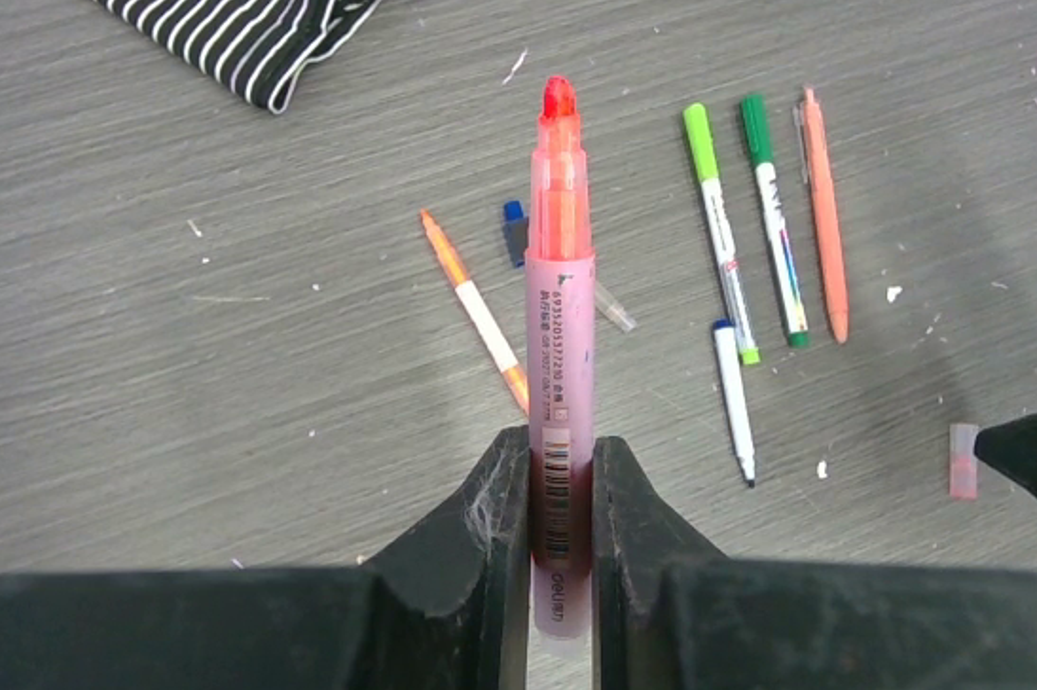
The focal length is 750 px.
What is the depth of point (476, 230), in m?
0.385
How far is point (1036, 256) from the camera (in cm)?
42.0
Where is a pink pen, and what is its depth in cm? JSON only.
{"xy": [558, 258], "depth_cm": 11.0}
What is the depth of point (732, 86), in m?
0.414
